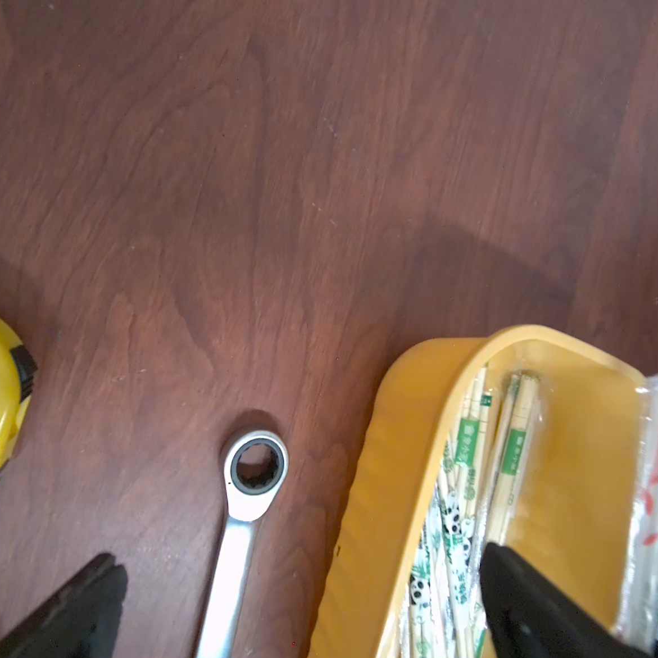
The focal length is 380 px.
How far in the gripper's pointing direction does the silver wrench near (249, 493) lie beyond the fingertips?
6.4 cm more.
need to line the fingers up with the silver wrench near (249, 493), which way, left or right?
It's left for the silver wrench near (249, 493).
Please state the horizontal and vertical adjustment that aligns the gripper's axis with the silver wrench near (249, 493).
The gripper should go 2.8 cm left and 5.0 cm down.
